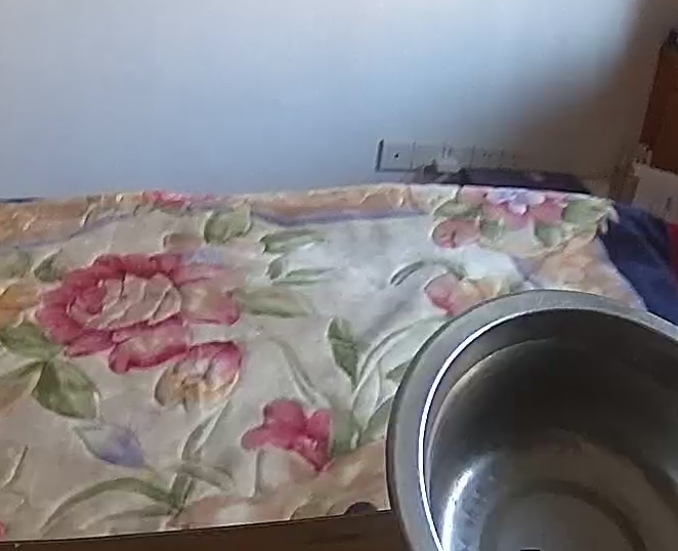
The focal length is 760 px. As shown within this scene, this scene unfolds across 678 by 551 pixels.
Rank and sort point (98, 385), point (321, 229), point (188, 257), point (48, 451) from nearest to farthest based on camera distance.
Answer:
point (48, 451)
point (98, 385)
point (188, 257)
point (321, 229)

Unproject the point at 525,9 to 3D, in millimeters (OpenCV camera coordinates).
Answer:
(457, -706, 1870)

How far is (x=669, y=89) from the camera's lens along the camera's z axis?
1.913m

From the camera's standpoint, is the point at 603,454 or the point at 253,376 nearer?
the point at 603,454

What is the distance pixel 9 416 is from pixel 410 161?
1.453m

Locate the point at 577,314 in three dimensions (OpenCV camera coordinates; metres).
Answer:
(0.065, 0.010, 0.202)

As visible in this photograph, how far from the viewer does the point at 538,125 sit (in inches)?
79.86

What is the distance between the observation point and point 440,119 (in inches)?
78.15

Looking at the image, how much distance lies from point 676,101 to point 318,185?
3.232 feet

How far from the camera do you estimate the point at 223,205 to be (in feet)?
4.017

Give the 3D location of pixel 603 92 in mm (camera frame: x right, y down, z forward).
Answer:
(713, -528, 2001)

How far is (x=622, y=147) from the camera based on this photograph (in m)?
2.087

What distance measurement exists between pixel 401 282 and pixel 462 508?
873 mm

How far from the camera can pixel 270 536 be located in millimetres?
299

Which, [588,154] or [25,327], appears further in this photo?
[588,154]

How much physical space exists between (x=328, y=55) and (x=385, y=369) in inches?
46.94

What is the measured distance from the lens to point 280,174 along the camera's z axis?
6.521 feet

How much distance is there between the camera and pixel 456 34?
6.169ft

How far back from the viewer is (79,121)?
5.982 ft

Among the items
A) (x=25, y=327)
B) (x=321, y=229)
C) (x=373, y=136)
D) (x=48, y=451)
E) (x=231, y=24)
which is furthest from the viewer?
(x=373, y=136)

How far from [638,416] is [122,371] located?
2.335 feet

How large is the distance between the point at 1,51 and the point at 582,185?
5.122 ft

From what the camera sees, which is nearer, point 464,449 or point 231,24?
point 464,449
